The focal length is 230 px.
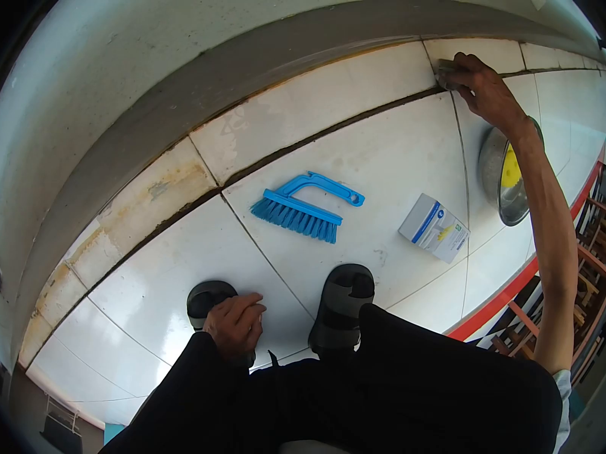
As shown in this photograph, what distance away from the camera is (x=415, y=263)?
43.8 centimetres

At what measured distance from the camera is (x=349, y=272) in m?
0.390

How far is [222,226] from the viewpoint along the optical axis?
0.325 m

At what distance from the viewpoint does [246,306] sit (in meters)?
0.321

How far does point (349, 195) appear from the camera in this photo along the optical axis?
330 millimetres

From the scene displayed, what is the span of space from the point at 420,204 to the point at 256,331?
0.349 m

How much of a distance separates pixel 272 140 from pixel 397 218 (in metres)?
0.240

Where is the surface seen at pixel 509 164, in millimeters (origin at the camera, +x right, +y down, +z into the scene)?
(403, -129, 313)

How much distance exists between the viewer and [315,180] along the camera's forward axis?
312 mm

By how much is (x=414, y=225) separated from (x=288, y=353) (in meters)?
0.393

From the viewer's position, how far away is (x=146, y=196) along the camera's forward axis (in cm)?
29.8

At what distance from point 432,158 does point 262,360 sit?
0.538 metres

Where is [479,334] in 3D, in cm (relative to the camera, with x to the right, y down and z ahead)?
(78.4, 48.1, 74.2)

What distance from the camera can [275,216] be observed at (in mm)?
306

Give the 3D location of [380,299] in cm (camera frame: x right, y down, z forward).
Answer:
(16.4, 15.3, 45.9)

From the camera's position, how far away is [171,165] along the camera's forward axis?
28.9 cm

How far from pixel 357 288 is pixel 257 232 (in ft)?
0.643

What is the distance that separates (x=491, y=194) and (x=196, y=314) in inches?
22.85
